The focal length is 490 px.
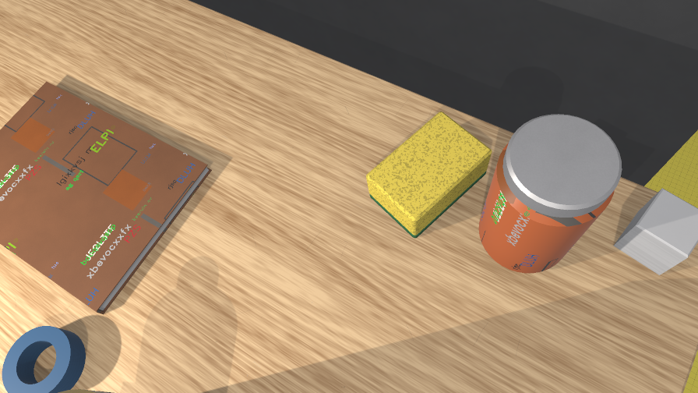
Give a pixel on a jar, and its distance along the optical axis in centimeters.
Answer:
(548, 191), 27.1 centimeters

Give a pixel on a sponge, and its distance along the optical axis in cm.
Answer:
(428, 173), 37.7 cm

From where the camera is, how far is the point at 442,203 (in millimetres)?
381

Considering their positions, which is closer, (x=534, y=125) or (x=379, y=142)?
(x=534, y=125)

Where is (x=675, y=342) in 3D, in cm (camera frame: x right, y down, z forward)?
(22.9, 10.2, 34.0)

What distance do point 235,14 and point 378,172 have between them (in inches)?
34.34

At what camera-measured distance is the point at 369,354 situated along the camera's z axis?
36.3 cm

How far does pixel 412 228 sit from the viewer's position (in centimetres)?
37.8

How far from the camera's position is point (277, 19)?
102.9 centimetres

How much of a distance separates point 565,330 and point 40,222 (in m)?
0.45

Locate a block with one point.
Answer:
[661, 232]

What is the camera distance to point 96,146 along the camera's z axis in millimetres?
464

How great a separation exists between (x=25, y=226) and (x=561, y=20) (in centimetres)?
66.5

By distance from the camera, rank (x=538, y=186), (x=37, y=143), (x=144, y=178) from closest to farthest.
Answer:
(x=538, y=186), (x=144, y=178), (x=37, y=143)

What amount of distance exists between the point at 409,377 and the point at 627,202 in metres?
0.22

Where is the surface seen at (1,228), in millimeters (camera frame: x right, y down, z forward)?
(-314, 29, 438)

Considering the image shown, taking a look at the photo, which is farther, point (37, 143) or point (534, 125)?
point (37, 143)

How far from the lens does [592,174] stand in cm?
27.2

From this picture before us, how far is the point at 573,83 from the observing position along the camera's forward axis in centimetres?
72.7

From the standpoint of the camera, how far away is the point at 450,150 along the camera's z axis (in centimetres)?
38.3
